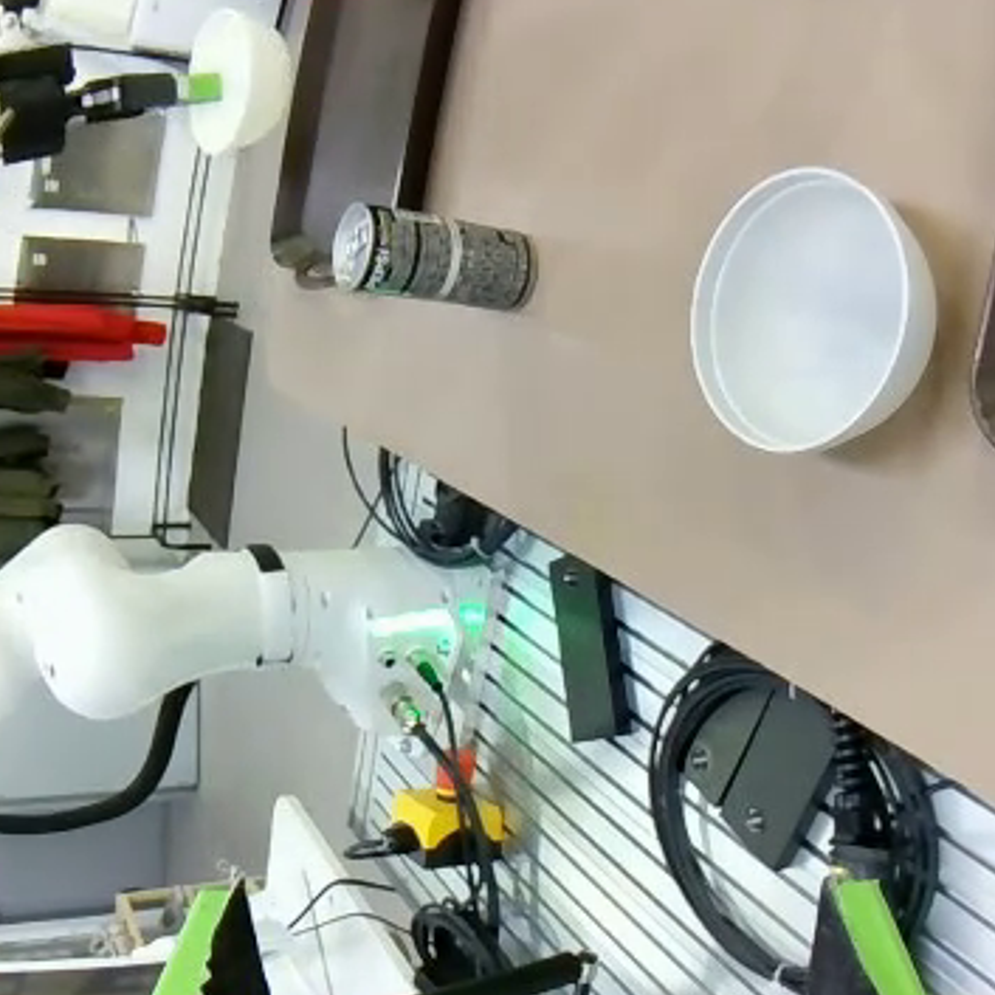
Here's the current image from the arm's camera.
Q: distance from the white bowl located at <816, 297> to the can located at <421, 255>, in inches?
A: approx. 9.9 inches
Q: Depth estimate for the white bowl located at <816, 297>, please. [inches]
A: approx. 16.5 inches
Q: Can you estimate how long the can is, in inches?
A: approx. 4.9 inches
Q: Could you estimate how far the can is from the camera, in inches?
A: approx. 22.6 inches
